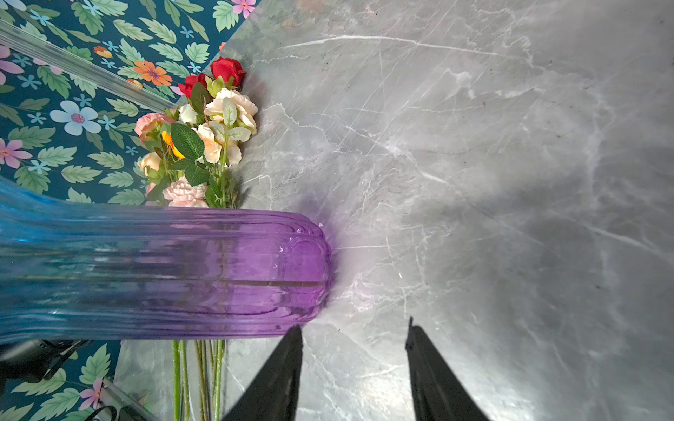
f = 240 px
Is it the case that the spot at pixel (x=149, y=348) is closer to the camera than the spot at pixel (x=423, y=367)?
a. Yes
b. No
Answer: b.
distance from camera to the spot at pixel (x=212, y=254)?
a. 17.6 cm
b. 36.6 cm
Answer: a.
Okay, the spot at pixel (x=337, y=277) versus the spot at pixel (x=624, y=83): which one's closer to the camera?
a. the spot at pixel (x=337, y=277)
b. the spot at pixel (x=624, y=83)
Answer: b.
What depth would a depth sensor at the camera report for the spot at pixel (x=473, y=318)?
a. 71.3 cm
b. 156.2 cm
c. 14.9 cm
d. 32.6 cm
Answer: c.
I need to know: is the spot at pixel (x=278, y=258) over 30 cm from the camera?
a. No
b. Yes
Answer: a.
